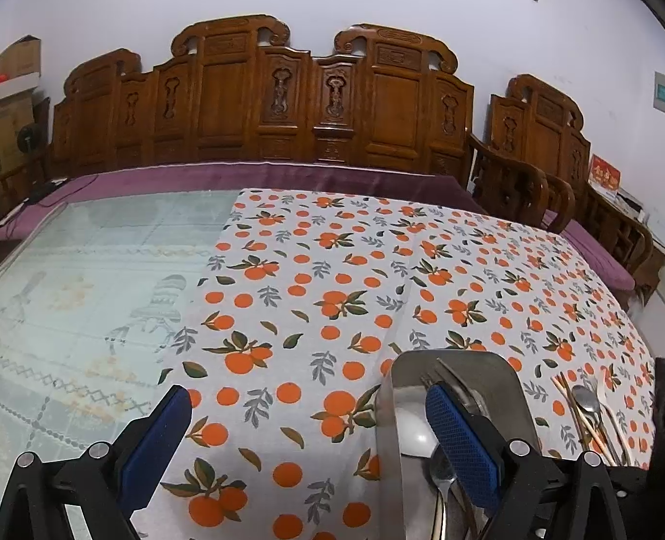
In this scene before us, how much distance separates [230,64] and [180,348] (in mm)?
1226

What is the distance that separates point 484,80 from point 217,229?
133.9 centimetres

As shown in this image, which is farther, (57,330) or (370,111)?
(370,111)

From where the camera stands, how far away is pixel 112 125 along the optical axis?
1.024m

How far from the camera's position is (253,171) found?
1016 millimetres

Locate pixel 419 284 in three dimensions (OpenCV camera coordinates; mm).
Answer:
(116, 18, 386)

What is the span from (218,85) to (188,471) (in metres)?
1.320

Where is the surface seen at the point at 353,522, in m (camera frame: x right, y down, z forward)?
(0.019, 0.177, 0.156)

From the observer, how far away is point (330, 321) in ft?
1.042

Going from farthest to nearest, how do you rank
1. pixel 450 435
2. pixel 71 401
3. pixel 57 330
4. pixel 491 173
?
1. pixel 491 173
2. pixel 57 330
3. pixel 71 401
4. pixel 450 435

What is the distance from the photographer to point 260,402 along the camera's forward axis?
230mm

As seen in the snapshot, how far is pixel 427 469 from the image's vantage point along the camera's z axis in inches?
7.51

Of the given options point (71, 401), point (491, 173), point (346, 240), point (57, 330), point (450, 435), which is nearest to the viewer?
point (450, 435)

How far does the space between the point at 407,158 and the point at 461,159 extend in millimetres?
249

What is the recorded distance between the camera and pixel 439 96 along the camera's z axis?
3.505ft

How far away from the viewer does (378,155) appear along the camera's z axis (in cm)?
116.3

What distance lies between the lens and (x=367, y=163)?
3.849ft

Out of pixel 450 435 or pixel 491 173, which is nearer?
pixel 450 435

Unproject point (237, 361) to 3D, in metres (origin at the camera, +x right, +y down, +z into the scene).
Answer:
(-0.088, 0.084, 0.261)

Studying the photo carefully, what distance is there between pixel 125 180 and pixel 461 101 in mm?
1431

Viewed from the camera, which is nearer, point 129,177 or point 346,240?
point 346,240

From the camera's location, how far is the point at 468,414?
0.085 metres

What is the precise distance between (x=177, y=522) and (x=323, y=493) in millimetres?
113
